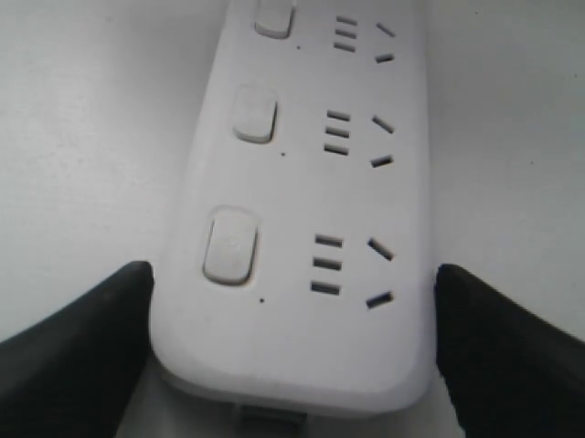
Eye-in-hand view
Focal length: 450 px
distance camera to the spot at (201, 363): 4 in
camera proximity the spot at (101, 395) vs the spot at (567, 172): the spot at (101, 395)
distance camera to the spot at (440, 119): 6 in
the spot at (582, 196) distance to camera: 6 in
larger camera distance the spot at (254, 141) or the spot at (549, 58): the spot at (549, 58)
range the spot at (440, 119) to the spot at (101, 395): 5 in
3D distance between the spot at (549, 58) and the spot at (201, 363): 7 in
